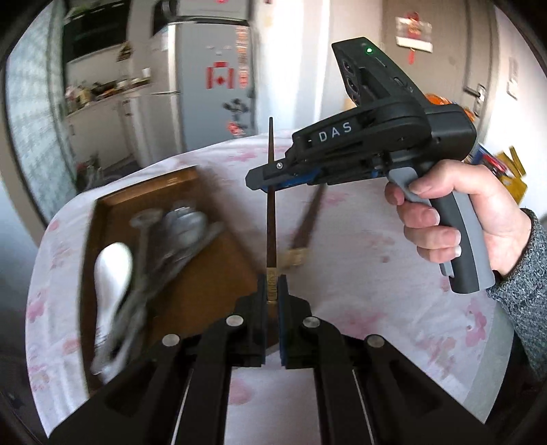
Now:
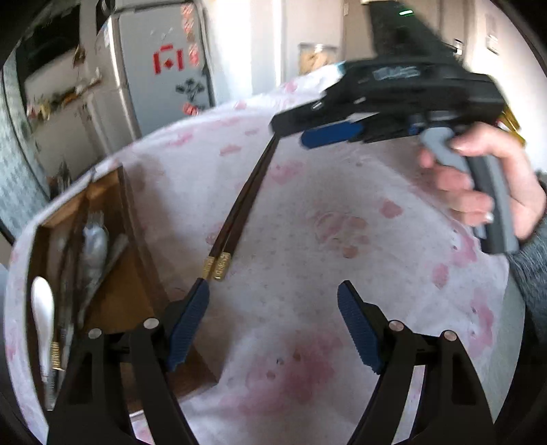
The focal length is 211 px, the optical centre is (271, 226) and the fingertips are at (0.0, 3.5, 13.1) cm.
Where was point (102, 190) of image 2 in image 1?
[175, 182]
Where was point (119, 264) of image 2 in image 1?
[213, 243]
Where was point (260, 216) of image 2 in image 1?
[322, 228]
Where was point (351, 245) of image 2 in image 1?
[385, 254]
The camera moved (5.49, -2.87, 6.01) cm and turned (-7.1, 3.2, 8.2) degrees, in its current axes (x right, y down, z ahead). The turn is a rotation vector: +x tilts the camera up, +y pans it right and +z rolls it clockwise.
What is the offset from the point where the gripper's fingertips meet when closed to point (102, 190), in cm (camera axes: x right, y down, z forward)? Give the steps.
Match in image 1: (175, 182)
Lens distortion: too large to triangulate
Depth ≈ 21.3 cm
Right of the camera ≈ -22.8 cm
Down from the camera ≈ -4.9 cm
From the fingertips = (right, down, depth) − fingertips = (-22.8, -4.9, 21.3) − (0.0, 3.5, 13.1) = (-22.8, -8.4, 8.2) cm
Between the fingers? no
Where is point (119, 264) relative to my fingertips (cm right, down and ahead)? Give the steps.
Match in image 1: (213, 243)
Lens distortion: too large to triangulate
Depth ≈ 14.6 cm
Right of the camera ≈ -13.2 cm
Down from the camera ≈ 3.3 cm
From the fingertips = (right, down, depth) − fingertips = (-13.2, 3.3, 14.6) − (0.0, 3.5, 13.1) = (-13.2, -0.2, 1.5) cm
Between the fingers? no
